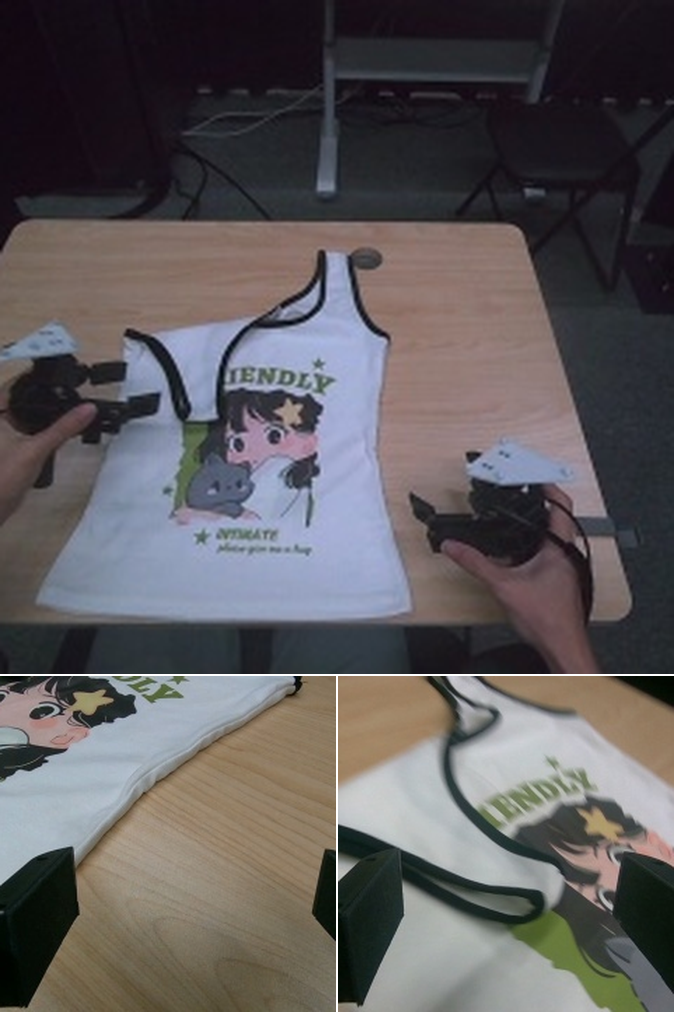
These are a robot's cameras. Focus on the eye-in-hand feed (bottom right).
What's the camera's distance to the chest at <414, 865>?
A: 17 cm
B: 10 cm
A
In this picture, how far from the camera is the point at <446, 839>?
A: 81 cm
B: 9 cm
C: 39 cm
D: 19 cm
D
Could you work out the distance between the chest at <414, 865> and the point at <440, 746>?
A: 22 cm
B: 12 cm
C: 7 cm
B
